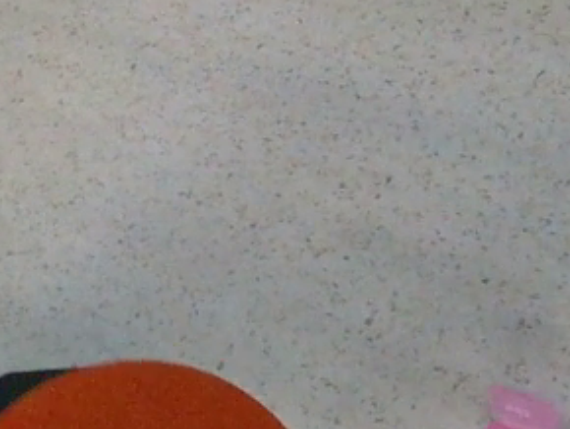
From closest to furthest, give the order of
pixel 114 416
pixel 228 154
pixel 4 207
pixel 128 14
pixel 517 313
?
1. pixel 114 416
2. pixel 517 313
3. pixel 228 154
4. pixel 4 207
5. pixel 128 14

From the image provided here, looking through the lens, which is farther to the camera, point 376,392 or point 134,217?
point 134,217

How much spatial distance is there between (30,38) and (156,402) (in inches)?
21.59

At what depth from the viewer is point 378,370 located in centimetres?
40.3

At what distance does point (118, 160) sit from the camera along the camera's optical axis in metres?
0.512

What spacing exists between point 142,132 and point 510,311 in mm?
261

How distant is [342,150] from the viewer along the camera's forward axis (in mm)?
464

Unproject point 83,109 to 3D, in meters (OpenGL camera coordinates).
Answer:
(-0.146, 0.076, -0.542)

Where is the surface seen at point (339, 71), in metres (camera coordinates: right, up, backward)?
(0.033, 0.090, -0.489)

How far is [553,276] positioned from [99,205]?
0.278m

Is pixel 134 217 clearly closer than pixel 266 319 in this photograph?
No

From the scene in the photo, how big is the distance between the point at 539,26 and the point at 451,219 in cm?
13.1

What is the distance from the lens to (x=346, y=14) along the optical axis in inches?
19.92

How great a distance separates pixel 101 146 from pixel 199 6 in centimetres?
12.5

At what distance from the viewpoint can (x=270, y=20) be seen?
20.64 inches

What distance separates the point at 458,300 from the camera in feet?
1.335

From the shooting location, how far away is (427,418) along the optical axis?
387 millimetres

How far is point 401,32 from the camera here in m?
0.488

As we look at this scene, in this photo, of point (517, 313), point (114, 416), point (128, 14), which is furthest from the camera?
point (128, 14)

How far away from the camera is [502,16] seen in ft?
1.547

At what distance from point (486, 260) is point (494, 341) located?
43mm

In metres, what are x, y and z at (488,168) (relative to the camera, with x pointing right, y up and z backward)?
(0.110, 0.026, -0.433)

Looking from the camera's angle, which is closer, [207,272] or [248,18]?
[207,272]
